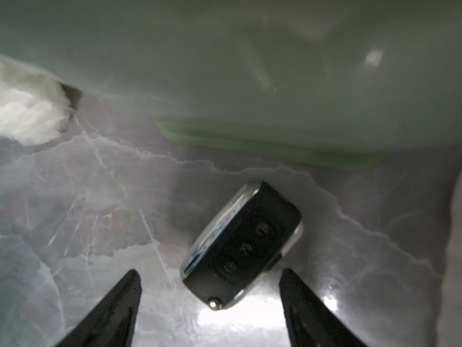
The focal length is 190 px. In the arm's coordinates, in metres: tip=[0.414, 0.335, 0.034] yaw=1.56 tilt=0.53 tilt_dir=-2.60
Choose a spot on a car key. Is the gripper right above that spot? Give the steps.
Car key: pixel (242, 246)
Where the gripper would land: (204, 280)
Gap right in the image ≈ 0.018 m
Gap up in the image ≈ 0.018 m
Image right, in the arm's axes = (cos(yaw), sin(yaw)) = (cos(1.56), sin(1.56)) = (0.011, 1.000)
Image up, in the arm's axes = (-sin(yaw), cos(yaw)) = (-1.000, 0.011)
Move = gap right · image right + gap up · image up = 0.018 · (0.011, 1.000) + 0.018 · (-1.000, 0.011) = (-0.018, 0.018) m
New position = tip + move = (0.414, 0.335) + (-0.018, 0.018) = (0.396, 0.353) m
Distance to move = √((-0.018)² + 0.018²) = 0.025 m
Lined up (within 0.02 m)? 0.025 ≥ 0.02, so no
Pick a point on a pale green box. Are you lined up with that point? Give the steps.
Pale green box: pixel (263, 144)
Where the gripper would land: (204, 280)
Gap right in the image ≈ 0.026 m
Gap up in the image ≈ 0.063 m
Image right, in the arm's axes = (cos(yaw), sin(yaw)) = (cos(1.56), sin(1.56)) = (0.011, 1.000)
Image up, in the arm's axes = (-sin(yaw), cos(yaw)) = (-1.000, 0.011)
Move = gap right · image right + gap up · image up = 0.026 · (0.011, 1.000) + 0.063 · (-1.000, 0.011) = (-0.063, 0.027) m
New position = tip + move = (0.414, 0.335) + (-0.063, 0.027) = (0.351, 0.362) m
Distance to move = √((-0.063)² + 0.027²) = 0.069 m
Lined up (within 0.02 m)? 0.069 ≥ 0.02, so no
